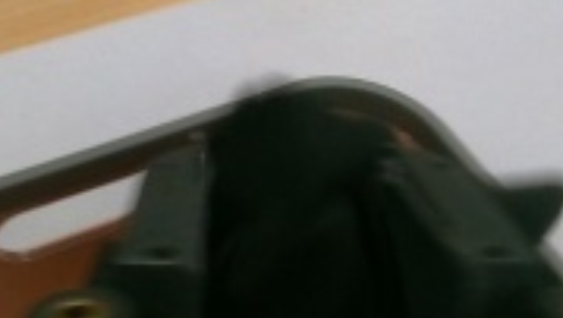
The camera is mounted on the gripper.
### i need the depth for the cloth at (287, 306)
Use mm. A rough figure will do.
approx. 90 mm

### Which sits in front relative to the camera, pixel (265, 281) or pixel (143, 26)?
pixel (265, 281)

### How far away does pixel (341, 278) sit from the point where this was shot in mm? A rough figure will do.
approx. 91 mm

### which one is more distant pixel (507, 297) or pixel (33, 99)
pixel (33, 99)

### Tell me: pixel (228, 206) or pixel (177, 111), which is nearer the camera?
pixel (228, 206)

